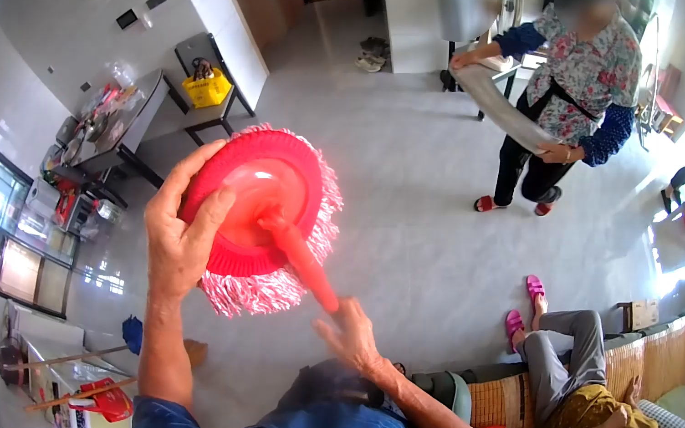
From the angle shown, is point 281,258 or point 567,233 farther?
point 567,233

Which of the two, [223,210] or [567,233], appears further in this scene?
[567,233]

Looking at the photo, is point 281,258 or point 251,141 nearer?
point 251,141

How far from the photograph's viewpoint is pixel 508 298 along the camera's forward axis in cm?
120.0

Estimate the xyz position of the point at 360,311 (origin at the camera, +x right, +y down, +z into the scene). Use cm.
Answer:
(2.9, 16.0, 44.0)

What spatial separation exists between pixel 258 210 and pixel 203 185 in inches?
2.48

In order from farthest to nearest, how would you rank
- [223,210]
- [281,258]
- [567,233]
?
[567,233] > [281,258] > [223,210]

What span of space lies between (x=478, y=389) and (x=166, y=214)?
1.057m

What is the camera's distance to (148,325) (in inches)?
8.69

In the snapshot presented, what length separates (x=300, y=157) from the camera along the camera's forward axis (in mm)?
286

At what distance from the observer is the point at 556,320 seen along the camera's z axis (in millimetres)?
912

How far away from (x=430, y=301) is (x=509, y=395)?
61.4 centimetres

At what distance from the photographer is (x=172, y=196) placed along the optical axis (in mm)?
203

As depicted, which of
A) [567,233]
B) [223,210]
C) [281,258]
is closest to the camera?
[223,210]

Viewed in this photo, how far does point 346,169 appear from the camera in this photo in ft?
5.214

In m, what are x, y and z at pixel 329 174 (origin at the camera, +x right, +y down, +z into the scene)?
(-0.016, -0.050, 0.356)

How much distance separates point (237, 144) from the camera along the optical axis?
23.2 centimetres

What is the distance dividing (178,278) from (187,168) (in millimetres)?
95

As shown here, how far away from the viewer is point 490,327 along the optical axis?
116.5 cm

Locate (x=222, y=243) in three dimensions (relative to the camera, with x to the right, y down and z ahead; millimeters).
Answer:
(-116, 28, 255)

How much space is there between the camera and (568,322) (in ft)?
2.681

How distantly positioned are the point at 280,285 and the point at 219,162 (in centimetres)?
16.1

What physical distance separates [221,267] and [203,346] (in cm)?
145.2
